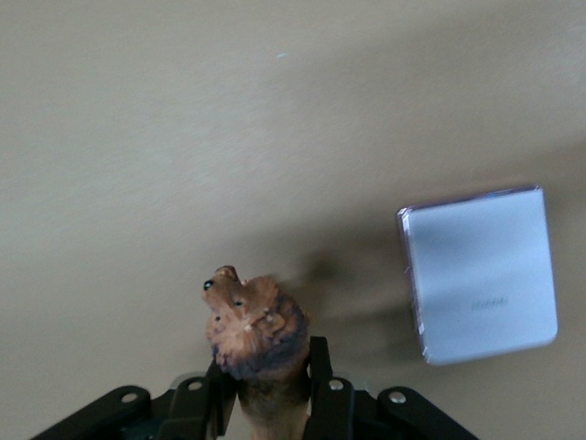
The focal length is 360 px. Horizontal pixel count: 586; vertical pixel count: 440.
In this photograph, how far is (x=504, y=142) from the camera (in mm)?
191

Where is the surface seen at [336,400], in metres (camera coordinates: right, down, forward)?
(0.012, 0.054, 0.109)

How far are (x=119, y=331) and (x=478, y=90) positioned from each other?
0.246m

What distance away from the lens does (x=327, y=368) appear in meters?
0.133

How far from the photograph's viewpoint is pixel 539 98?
18.8cm

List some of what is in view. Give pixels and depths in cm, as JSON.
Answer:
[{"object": "lion", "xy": [256, 329], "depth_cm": 11.6}]

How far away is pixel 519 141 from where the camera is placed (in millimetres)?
191

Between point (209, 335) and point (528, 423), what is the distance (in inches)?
8.12

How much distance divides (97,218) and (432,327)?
0.648 ft

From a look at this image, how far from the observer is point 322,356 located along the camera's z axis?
14.2 centimetres

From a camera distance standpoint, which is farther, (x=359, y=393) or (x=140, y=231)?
(x=140, y=231)

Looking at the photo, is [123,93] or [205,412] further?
[123,93]

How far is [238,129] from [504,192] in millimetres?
148

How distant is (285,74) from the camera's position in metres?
0.191

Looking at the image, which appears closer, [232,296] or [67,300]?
[232,296]

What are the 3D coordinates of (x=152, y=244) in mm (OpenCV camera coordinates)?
(-83, 12, 204)

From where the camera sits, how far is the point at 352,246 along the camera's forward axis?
0.656 feet

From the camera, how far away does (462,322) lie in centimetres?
18.9
